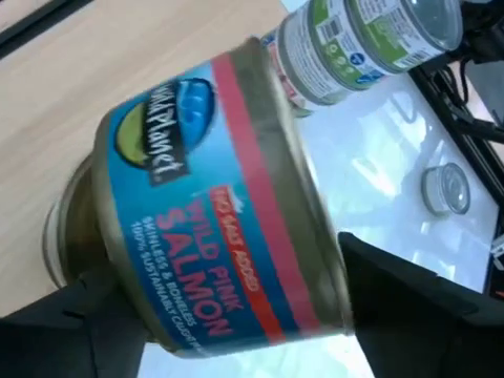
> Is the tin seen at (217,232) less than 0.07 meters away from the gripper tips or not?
yep
